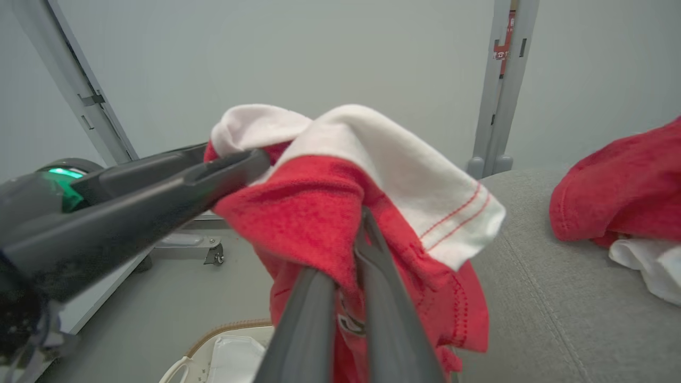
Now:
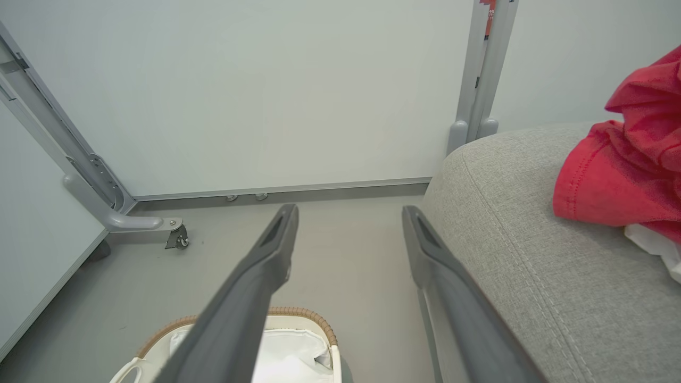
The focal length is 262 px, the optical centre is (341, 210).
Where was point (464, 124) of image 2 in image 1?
[480, 160]
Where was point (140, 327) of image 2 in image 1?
[178, 335]
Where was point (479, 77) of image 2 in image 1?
[494, 115]
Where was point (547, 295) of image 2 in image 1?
[547, 304]
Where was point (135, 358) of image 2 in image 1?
[184, 357]
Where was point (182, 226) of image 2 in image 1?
[219, 245]
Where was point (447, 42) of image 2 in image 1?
[464, 89]
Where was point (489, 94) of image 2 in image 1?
[504, 133]
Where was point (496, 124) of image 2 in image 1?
[510, 161]
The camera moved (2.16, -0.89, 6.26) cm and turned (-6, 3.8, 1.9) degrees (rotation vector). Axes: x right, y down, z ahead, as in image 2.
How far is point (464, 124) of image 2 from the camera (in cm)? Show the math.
Match in image 1: (480, 160)
Lens distortion: small
Without the rotation = (480, 160) rotated by (6, -3.8, -1.9) degrees = (460, 129)
Shift in y = 129 - 124 = 5 px, too small to triangulate
Depth by eye ≈ 61.7 cm
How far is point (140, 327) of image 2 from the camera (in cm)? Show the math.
Match in image 1: (178, 335)
Lens distortion: too large to triangulate
Depth by eye ≈ 59.5 cm
